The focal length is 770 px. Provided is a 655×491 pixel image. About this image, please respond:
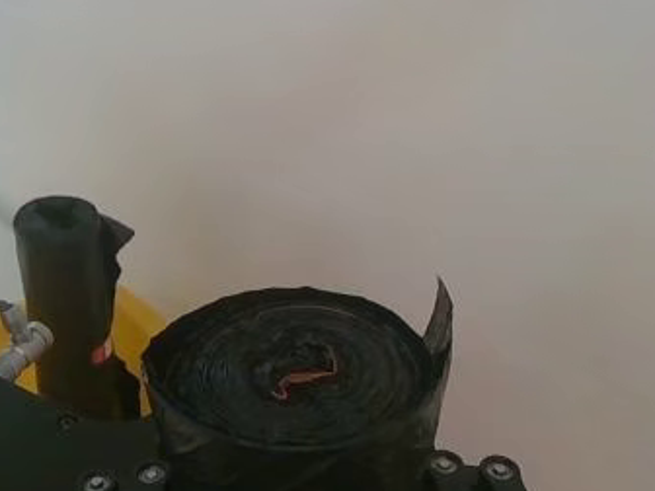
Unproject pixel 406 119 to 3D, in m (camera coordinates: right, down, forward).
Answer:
(0.032, -0.052, 0.322)

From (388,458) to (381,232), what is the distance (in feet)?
0.774

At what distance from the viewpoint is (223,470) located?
11.6 centimetres

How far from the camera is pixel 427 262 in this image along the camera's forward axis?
1.098ft

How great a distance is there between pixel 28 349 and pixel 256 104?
0.676ft

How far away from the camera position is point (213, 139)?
1.391 ft

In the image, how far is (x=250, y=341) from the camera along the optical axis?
13.6cm

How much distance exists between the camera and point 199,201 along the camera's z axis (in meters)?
0.452

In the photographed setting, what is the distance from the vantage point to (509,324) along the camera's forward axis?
0.310 m

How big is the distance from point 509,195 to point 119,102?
0.946 feet

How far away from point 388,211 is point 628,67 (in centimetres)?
12.2

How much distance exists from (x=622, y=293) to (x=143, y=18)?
306 millimetres

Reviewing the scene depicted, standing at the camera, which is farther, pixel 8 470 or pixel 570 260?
pixel 570 260

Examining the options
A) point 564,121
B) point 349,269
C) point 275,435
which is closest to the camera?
point 275,435

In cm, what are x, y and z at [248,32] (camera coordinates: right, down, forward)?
(-3.9, -10.5, 37.9)

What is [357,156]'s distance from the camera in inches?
13.71

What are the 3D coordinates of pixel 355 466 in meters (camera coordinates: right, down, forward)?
(0.004, 0.033, 0.114)

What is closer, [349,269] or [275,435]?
[275,435]

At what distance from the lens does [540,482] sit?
12.59 inches

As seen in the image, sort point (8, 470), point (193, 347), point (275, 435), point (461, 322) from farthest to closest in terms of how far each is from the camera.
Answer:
point (461, 322) → point (8, 470) → point (193, 347) → point (275, 435)

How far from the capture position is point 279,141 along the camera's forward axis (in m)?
0.384

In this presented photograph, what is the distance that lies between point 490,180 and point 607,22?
0.233ft

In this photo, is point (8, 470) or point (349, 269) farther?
point (349, 269)
